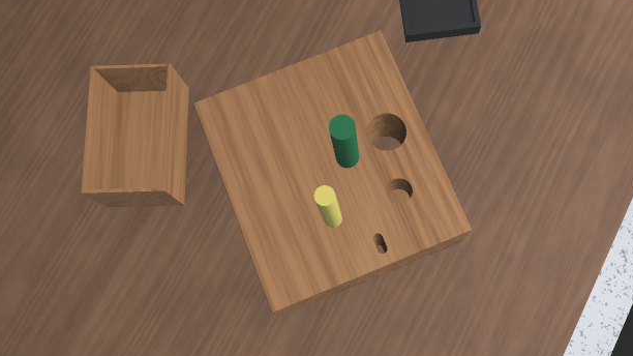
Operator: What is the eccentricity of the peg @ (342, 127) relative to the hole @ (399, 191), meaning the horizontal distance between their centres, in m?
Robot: 0.05
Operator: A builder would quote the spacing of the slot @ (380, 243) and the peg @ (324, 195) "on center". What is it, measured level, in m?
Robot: 0.04
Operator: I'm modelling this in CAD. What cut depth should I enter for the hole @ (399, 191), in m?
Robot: 0.03
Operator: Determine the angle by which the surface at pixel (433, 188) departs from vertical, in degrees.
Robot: 90
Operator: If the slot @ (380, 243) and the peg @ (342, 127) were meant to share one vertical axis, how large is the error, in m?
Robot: 0.07
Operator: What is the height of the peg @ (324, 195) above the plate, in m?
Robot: 0.07
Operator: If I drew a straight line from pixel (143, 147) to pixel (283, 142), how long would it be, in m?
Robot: 0.13
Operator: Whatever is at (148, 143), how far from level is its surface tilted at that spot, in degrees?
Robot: 0
